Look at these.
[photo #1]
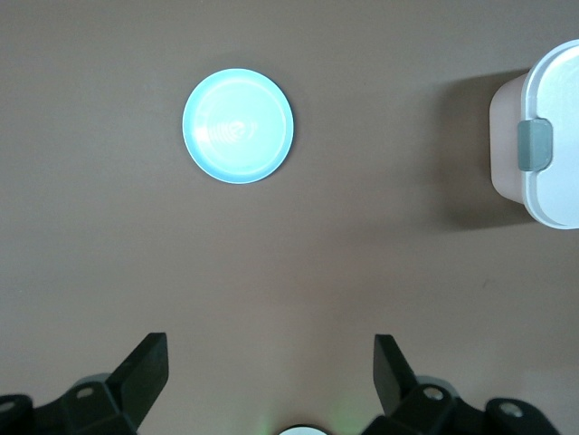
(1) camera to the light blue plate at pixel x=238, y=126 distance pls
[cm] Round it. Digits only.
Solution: 59
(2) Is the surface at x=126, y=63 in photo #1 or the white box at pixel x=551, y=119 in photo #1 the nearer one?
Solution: white box at pixel x=551, y=119 in photo #1
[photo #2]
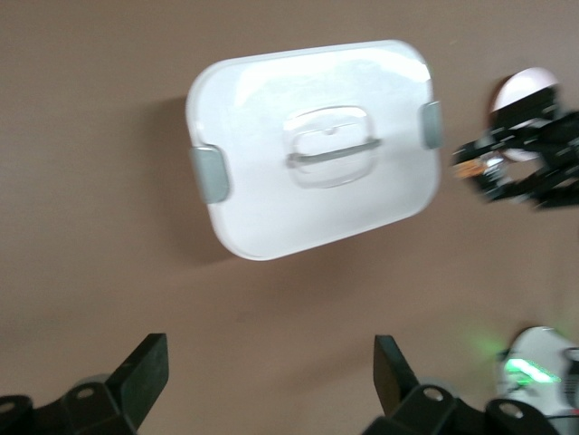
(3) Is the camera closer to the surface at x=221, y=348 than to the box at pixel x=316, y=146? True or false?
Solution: false
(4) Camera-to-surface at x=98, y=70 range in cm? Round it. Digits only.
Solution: 47
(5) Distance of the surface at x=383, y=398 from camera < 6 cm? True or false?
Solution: false
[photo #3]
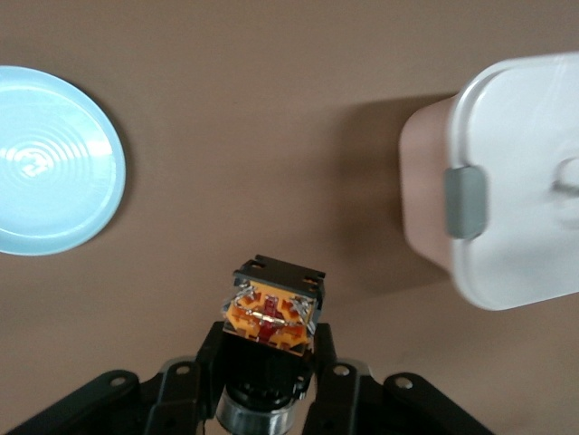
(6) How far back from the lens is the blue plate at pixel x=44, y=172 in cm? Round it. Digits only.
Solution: 36
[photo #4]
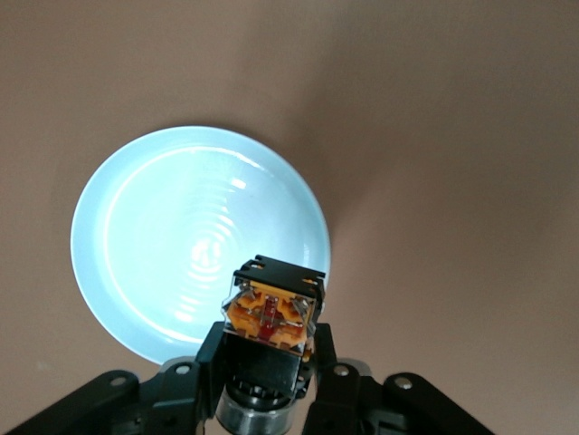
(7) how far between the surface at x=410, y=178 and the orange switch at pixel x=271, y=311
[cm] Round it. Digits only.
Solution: 18
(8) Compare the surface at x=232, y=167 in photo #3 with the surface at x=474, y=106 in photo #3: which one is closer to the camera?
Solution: surface at x=474, y=106 in photo #3
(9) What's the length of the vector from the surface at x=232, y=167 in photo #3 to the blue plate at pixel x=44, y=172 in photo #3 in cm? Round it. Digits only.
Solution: 20
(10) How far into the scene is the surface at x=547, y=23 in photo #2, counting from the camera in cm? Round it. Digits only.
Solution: 73
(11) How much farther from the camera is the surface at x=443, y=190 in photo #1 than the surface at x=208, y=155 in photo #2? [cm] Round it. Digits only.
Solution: 22
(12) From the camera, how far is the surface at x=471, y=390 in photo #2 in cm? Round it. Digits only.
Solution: 82
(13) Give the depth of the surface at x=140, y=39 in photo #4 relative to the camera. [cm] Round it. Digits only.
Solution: 24
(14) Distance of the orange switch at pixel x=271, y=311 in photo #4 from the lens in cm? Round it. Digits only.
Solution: 13
